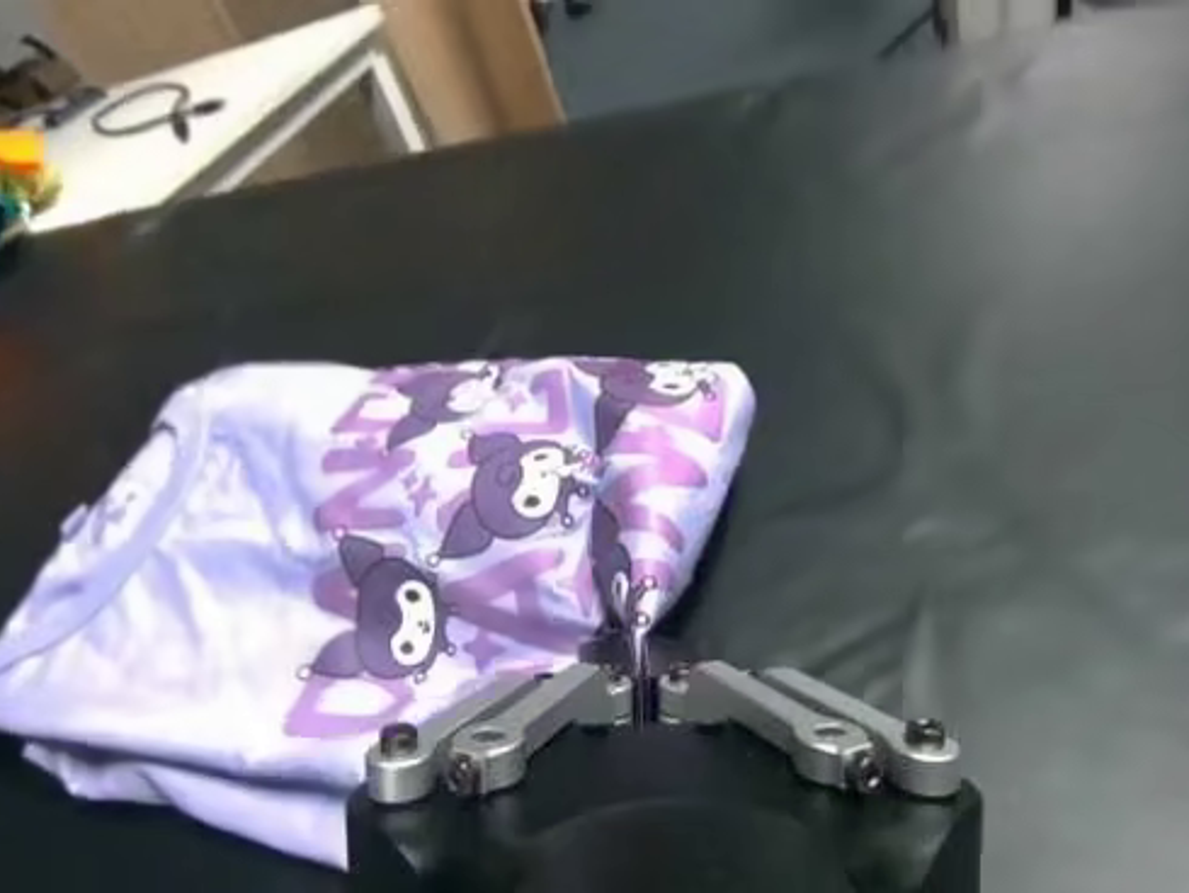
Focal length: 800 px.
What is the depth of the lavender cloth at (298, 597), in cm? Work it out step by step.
Physical size ~ 22.8 cm
Endpoints: (63, 783), (601, 360)
Apparent size = sqrt((601 - 63)**2 + (783 - 360)**2) = 684 px
Distance from the camera = focal length * physical size / apparent size = 800 * 22.8 / 684 = 26.7 cm
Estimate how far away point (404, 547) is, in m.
0.24
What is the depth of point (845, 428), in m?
0.28
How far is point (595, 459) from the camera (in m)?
0.24
